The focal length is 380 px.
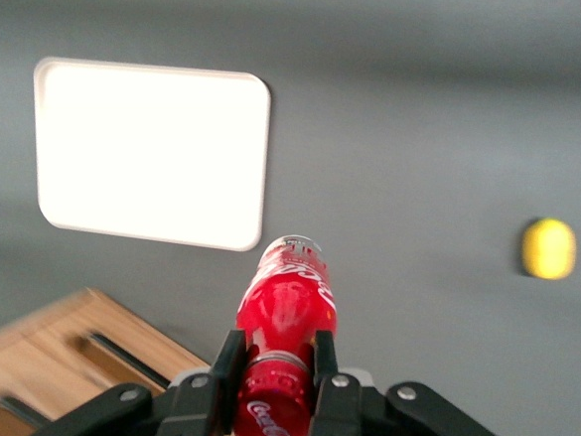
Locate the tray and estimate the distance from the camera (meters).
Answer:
(150, 151), 0.600 meters

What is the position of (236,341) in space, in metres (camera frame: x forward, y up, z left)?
(0.142, -0.046, 0.020)

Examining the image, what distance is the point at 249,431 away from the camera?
0.370 feet

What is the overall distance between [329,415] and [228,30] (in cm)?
56.8

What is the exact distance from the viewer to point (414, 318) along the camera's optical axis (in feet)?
1.929

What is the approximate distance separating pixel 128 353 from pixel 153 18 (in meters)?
0.491

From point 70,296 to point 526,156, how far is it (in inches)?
29.96

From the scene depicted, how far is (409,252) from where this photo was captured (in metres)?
0.571

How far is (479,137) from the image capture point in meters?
0.529

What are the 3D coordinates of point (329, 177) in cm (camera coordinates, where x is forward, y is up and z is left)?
(56.9, 6.0, -5.8)

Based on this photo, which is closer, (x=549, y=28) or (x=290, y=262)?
(x=290, y=262)

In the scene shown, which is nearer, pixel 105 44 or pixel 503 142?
pixel 503 142

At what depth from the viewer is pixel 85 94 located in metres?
0.599

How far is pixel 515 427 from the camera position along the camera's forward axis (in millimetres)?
596

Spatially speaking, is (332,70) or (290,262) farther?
(332,70)

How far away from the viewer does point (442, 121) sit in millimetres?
532

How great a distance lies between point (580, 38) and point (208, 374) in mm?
620

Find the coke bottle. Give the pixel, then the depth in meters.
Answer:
(286, 300), 0.158 meters

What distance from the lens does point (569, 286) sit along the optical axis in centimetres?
54.7
